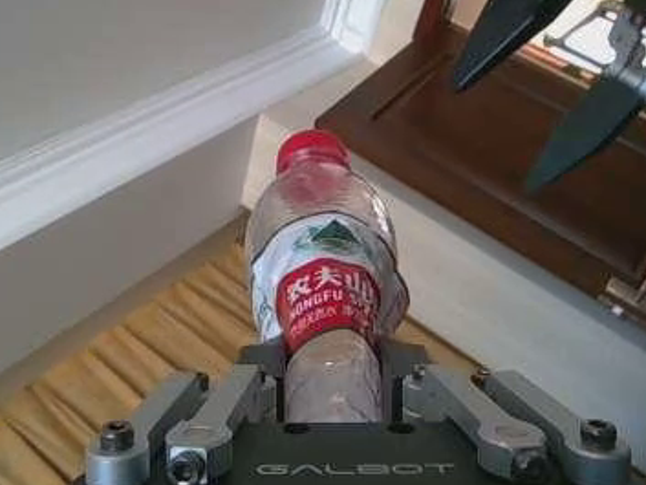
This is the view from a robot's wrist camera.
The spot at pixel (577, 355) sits 2.231 meters from the camera.
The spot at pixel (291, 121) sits 2.540 meters from the camera.
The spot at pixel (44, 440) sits 2.373 meters from the camera.
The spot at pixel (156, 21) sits 2.168 meters from the camera.
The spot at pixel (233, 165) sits 2.621 meters from the camera.
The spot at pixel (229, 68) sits 2.634 meters from the camera.
